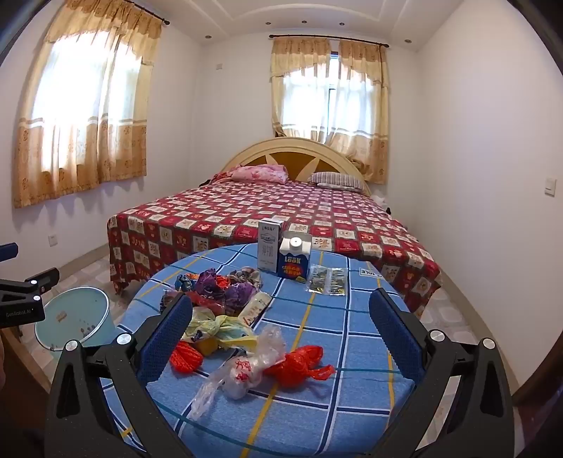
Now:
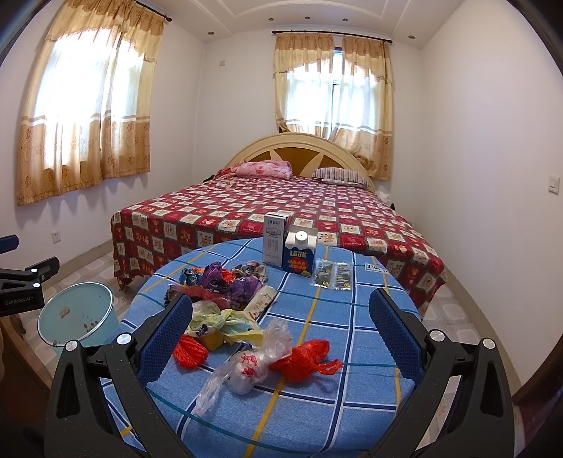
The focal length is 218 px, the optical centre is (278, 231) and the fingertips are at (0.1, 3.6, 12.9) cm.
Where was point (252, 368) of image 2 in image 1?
[246, 373]
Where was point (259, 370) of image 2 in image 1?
[253, 376]
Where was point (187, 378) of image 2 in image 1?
[182, 383]
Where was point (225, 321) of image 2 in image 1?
[219, 327]
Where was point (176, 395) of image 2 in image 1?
[171, 400]
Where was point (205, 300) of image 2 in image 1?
[200, 306]
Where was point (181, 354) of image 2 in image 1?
[176, 359]
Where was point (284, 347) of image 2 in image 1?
[277, 353]
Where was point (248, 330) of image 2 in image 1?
[243, 336]
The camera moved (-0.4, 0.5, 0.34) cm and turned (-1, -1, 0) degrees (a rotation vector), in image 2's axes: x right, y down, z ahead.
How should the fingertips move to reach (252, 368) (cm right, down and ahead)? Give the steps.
Same point in image 1: (246, 373)
Lens distortion: too large to triangulate
Depth by eye ≈ 21.5 cm
Right of the camera ≈ -3.0 cm
Down from the camera ≈ 15.9 cm
Offset = (right, down, depth) - fingertips = (-3.0, 15.9, 21.5) - (0.1, 3.6, 12.9) = (-3.1, 12.3, 8.6) cm
Would the fingertips close on that exact spot? no
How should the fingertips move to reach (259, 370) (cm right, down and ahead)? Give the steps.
Same point in image 1: (253, 376)
Lens distortion: too large to triangulate
Depth by eye ≈ 21.7 cm
Right of the camera ≈ -2.3 cm
Down from the camera ≈ 16.4 cm
Offset = (right, down, depth) - fingertips = (-2.3, 16.4, 21.7) - (0.1, 3.6, 12.9) = (-2.4, 12.8, 8.8) cm
Would the fingertips close on that exact spot? no
